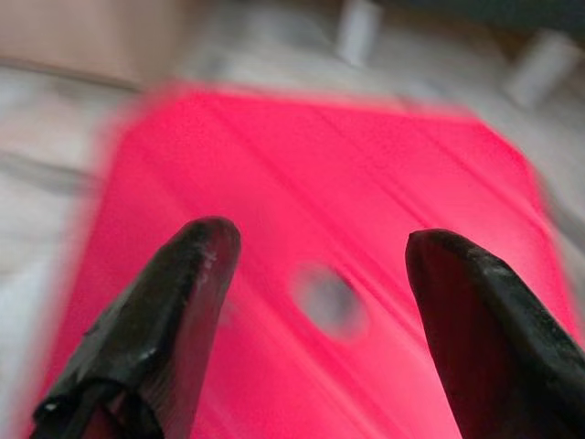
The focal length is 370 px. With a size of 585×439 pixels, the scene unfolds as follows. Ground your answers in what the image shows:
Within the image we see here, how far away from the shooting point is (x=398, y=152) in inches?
8.33

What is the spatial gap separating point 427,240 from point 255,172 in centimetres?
12.2

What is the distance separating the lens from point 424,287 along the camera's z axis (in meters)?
0.093

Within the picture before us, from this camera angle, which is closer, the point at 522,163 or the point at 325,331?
the point at 325,331

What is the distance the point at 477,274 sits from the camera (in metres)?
0.069

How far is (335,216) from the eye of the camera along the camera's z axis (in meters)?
0.191

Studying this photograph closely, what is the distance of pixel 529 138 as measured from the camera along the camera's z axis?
784 mm

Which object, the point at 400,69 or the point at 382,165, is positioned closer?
the point at 382,165

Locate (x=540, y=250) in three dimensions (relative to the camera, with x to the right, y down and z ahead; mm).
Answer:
(134, 21, 198)

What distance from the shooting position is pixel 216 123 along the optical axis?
209 millimetres

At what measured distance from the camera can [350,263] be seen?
181mm

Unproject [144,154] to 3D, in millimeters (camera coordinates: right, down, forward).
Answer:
(-79, -31, 197)

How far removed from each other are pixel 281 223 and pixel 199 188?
1.81 inches

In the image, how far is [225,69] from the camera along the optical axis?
0.786 meters

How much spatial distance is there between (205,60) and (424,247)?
804 mm

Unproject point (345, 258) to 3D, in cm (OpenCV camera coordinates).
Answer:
(2.7, 2.3, 18.2)

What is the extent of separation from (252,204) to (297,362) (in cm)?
7.9

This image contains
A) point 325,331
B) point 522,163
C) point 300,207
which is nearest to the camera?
point 325,331

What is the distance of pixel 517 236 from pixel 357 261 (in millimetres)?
93

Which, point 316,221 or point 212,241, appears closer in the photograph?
point 212,241

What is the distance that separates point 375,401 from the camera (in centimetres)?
15.4

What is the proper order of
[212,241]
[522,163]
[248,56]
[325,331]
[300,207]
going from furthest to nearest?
[248,56] > [522,163] > [300,207] > [325,331] > [212,241]
